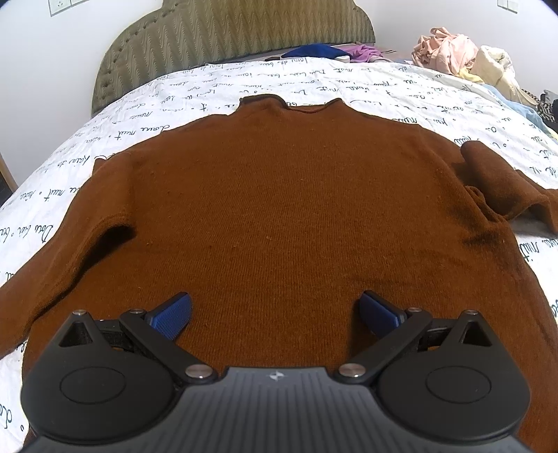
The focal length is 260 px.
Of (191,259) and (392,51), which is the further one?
(392,51)

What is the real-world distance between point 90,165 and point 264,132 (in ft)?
0.79

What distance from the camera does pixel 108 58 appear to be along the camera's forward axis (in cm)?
67.1

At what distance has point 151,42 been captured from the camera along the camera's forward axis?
2.451 feet

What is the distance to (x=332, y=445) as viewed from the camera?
0.04 meters

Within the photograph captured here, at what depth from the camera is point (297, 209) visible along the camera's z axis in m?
0.20

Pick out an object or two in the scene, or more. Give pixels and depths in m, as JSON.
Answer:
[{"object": "brown knit sweater", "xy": [279, 194], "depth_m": 0.211}, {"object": "olive padded headboard", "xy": [223, 31], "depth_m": 0.920}]

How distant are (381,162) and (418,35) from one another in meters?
2.16

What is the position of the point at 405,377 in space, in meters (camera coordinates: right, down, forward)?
(0.033, 0.037, 0.052)

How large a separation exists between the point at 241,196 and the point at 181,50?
1.04 metres

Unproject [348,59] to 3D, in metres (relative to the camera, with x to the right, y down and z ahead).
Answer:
(0.310, -0.716, 0.885)

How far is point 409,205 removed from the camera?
192 millimetres

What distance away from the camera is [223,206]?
20.5 cm

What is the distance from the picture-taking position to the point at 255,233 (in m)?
0.18

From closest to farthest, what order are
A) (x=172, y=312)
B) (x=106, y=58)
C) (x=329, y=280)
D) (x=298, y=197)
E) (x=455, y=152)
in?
(x=172, y=312) → (x=329, y=280) → (x=298, y=197) → (x=455, y=152) → (x=106, y=58)

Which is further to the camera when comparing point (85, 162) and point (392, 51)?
point (392, 51)

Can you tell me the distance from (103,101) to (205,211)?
3.093 feet

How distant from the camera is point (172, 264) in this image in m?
0.17
